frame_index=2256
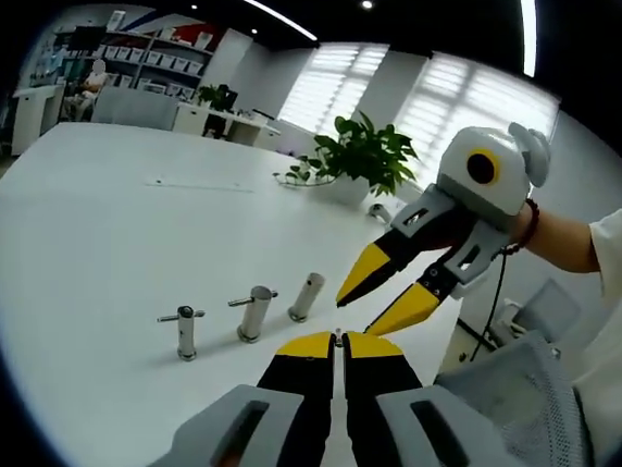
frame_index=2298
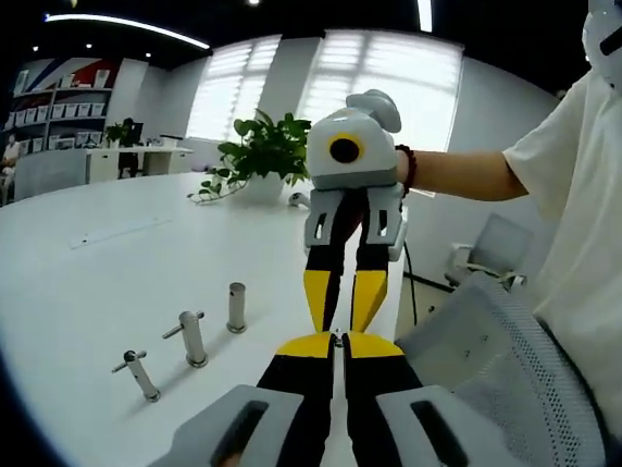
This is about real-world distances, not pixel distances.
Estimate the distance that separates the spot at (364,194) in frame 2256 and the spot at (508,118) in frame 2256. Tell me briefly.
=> Around 82.6 inches.
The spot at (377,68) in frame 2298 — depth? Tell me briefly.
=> Its depth is about 77.4 inches.
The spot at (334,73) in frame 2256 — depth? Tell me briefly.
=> About 120.6 inches.
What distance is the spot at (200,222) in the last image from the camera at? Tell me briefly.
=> Roughly 22.1 inches.
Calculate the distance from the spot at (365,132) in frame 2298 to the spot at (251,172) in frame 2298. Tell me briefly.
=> Approximately 26.9 inches.
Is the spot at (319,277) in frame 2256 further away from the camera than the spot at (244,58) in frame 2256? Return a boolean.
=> false
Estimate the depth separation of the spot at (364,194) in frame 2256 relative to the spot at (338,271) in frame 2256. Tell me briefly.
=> Estimated 17.9 inches.
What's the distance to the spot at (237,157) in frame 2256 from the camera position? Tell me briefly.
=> 33.6 inches.
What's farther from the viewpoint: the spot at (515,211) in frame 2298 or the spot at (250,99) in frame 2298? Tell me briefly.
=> Farther: the spot at (250,99) in frame 2298
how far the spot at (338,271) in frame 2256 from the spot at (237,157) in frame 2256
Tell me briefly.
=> Around 26.2 inches.
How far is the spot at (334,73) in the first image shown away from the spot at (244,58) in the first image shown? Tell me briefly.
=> Roughly 99.3 inches in a straight line.
